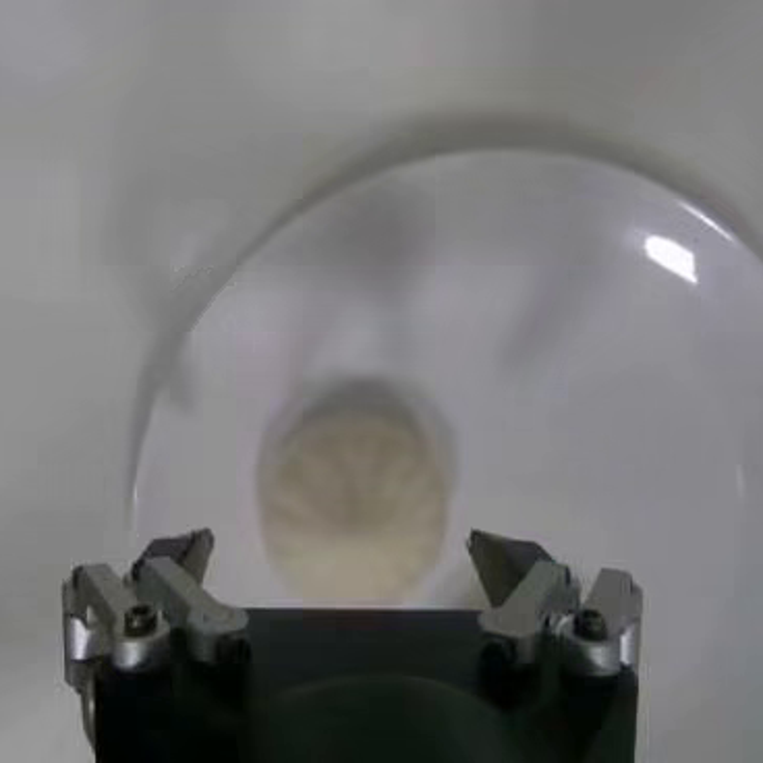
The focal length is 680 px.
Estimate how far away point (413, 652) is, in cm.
14.8
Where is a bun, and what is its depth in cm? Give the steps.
Position in the image: (355, 488)
Edges: (260, 506), (444, 506)
Size in the image = 444 - 260 = 184 px
True size ≈ 8.2 cm
Depth = focal length × true size / size in the image = 680 × 8.2 / 184 = 30.3 cm
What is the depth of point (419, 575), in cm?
30.6
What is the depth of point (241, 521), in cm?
29.6
